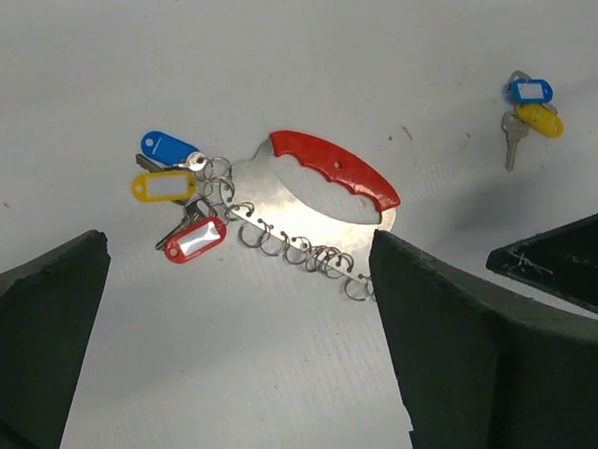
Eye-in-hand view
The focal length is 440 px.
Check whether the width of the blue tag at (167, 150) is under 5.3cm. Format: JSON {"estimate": true}
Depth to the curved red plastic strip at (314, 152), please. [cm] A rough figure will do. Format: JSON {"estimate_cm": 35}
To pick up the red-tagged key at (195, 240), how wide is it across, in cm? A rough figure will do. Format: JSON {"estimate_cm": 2}
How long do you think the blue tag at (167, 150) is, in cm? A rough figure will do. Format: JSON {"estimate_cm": 4}
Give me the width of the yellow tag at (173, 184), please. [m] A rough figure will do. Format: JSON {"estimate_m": 0.02}
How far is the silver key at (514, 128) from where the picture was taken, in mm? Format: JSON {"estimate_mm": 383}
